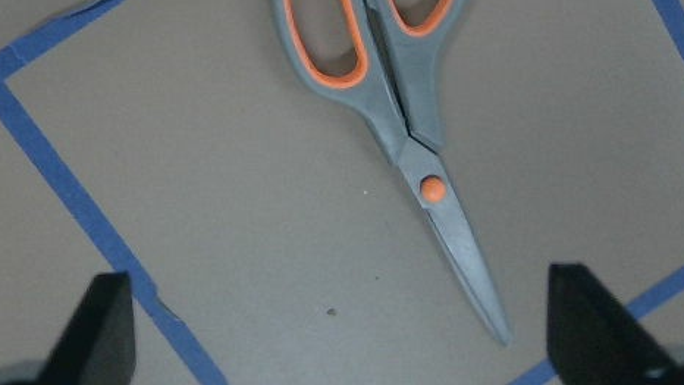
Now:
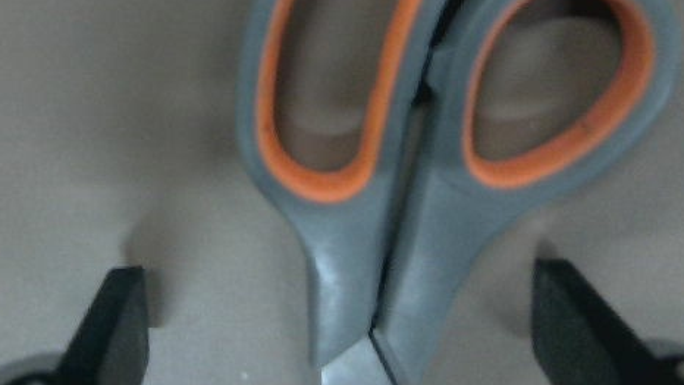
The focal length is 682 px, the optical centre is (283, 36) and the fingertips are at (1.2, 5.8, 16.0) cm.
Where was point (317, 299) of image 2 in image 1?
[376, 131]
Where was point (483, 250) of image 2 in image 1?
[438, 68]
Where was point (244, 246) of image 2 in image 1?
[328, 129]
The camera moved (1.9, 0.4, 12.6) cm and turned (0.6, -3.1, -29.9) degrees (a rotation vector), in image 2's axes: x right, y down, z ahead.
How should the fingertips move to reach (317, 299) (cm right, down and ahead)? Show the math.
In image 1: (376, 131)
Lens distortion: small
Without the rotation = (376, 131) rotated by (-0.6, 3.1, 29.9) degrees = (350, 182)
Parallax in y = 182 - 299 = -117 px
Pixels from centre = 182 - 36 = 146 px
Depth = (focal length * move down - pixels from centre * move ahead) / parallax = (682 * 0.4 - 146 * 12.6) / (-117) = (272.8 - 1839.6) / (-117) = -1566.8 / (-117) = 13.4 cm
Right of the camera = (x - centre x) * depth / focal length = (317 - 283) * 13.4 / 682 = 0.7 cm
Down from the camera = (y - centre y) * depth / focal length = (299 - 36) * 13.4 / 682 = 5.2 cm
From the fingertips = (right, down, depth) - fingertips = (0.7, 5.2, 13.4) - (1.2, 5.8, 16.0) = (-0.5, -0.6, -2.6) cm
Is that point where the fingertips would close? maybe
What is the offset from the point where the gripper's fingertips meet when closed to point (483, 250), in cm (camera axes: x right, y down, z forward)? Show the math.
In image 1: (438, 68)
Lens distortion: small
Without the rotation = (438, 68) rotated by (-0.6, 3.1, 29.9) degrees = (437, 159)
Parallax in y = 159 - 250 = -91 px
Pixels from centre = 159 - 36 = 123 px
Depth = (focal length * move down - pixels from centre * move ahead) / parallax = (682 * 0.4 - 123 * 12.6) / (-91) = (272.8 - 1549.8) / (-91) = -1277 / (-91) = 14.0 cm
Right of the camera = (x - centre x) * depth / focal length = (483 - 283) * 14.0 / 682 = 4.1 cm
Down from the camera = (y - centre y) * depth / focal length = (250 - 36) * 14.0 / 682 = 4.4 cm
From the fingertips = (right, down, depth) - fingertips = (4.1, 4.4, 14.0) - (1.2, 5.8, 16.0) = (2.9, -1.4, -2.0) cm
Is that point where the fingertips would close? maybe
